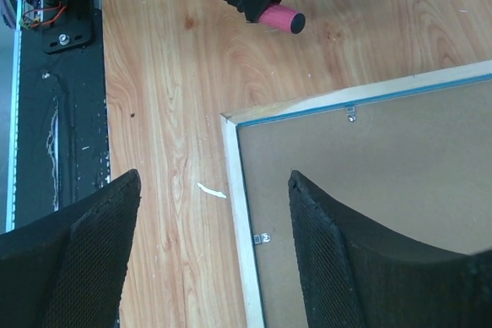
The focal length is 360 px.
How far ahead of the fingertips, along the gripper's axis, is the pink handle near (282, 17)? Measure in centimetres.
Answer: 21 cm
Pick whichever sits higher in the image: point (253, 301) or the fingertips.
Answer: The fingertips
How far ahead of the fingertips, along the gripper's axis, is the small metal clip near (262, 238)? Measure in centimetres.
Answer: 6 cm
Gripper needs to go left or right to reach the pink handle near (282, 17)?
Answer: Right
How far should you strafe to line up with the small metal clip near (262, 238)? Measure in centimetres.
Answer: Right: 4 cm
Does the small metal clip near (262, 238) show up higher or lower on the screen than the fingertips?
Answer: Lower
